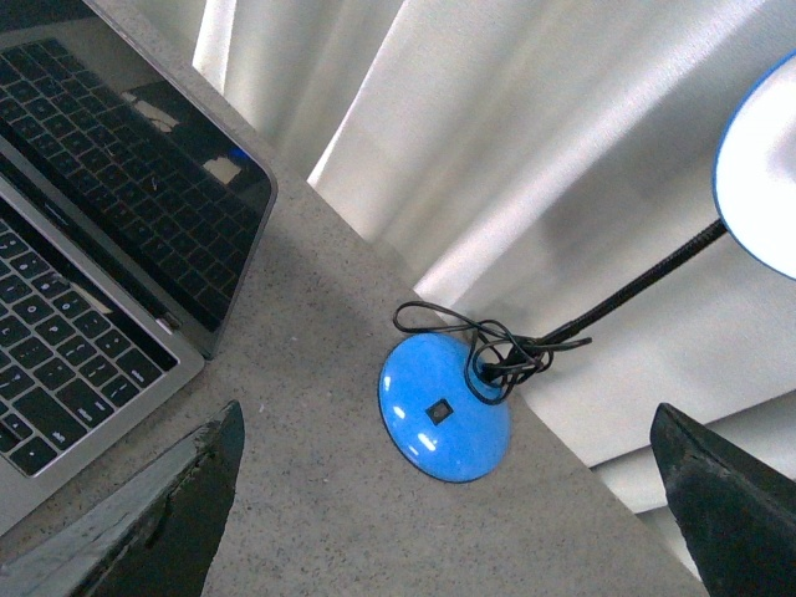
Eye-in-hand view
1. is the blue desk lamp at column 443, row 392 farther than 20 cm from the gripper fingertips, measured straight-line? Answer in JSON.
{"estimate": true}
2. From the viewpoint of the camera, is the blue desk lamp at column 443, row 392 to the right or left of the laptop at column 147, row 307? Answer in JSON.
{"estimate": "right"}
